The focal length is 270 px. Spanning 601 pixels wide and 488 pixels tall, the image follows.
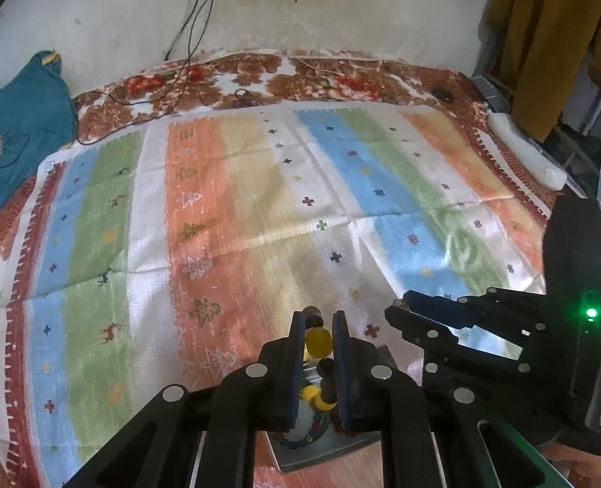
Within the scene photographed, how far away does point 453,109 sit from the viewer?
807mm

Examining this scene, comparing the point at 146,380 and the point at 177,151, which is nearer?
the point at 146,380

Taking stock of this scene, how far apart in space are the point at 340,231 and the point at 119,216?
0.368 meters

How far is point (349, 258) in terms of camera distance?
38.0cm

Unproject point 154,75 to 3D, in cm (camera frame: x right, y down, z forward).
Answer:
(-49.2, -56.2, 67.0)

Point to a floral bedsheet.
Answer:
[270, 76]

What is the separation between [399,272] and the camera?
14.84 inches

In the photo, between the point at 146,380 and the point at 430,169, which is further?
the point at 430,169

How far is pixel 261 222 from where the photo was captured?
0.404 metres

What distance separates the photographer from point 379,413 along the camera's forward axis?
2.41 inches

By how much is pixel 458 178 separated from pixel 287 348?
0.642 meters

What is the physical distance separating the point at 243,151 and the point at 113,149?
0.323 meters

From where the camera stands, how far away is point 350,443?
22.9 cm

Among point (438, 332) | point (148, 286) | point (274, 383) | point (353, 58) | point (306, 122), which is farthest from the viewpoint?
point (353, 58)

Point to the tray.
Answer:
(327,457)

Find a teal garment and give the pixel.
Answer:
(19,110)

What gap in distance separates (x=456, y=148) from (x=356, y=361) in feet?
2.588

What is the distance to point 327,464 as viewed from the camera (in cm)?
21.3

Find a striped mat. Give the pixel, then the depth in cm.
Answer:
[270,211], 41.7 cm

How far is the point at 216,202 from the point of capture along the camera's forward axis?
1.385 feet

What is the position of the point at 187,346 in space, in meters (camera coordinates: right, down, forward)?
(-0.134, 0.119, 0.281)
